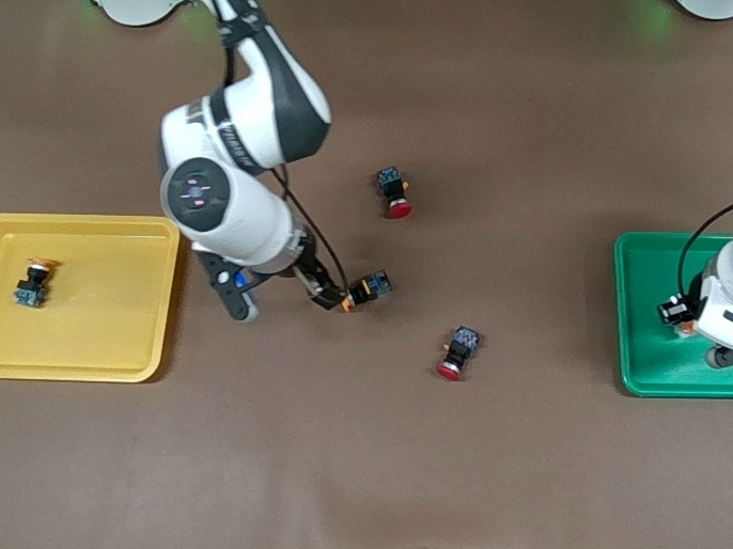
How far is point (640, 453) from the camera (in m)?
1.005
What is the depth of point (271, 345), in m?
1.076
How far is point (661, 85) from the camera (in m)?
1.218
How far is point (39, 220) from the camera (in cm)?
112.8
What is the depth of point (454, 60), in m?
1.236
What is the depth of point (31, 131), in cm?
121.1
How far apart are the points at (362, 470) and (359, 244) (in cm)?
34.8
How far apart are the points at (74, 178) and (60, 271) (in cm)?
16.5
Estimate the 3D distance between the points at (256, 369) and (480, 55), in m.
0.655
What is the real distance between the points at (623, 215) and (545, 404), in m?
0.336
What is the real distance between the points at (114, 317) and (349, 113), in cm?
50.6
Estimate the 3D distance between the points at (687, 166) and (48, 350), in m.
1.064
